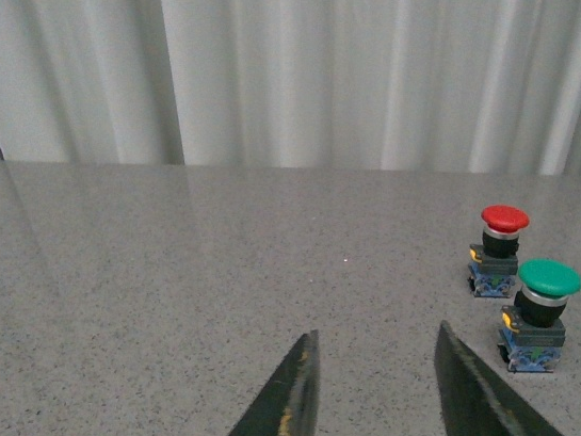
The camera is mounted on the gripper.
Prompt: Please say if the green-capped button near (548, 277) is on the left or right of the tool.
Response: Right, judging by the image.

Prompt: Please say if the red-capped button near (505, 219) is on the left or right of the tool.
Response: Right, judging by the image.

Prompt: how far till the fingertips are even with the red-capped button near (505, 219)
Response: Looks like 237 millimeters.

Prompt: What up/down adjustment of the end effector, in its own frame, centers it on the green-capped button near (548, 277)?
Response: It's 83 millimeters down.

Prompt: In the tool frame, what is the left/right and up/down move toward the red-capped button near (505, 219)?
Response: Go 134 millimeters right and 85 millimeters down.

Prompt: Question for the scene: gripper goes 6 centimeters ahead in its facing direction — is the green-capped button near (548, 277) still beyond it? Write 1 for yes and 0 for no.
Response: 1

